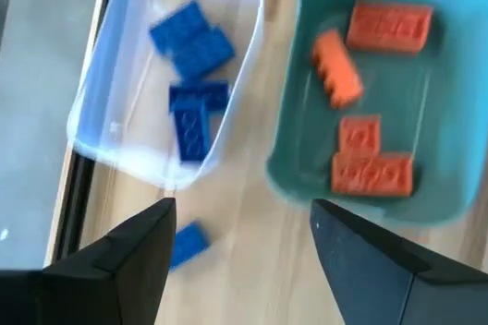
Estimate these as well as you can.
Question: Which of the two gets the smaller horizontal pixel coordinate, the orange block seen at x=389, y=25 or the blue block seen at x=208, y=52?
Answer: the blue block

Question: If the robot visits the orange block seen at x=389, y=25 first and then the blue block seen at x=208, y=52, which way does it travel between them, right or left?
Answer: left

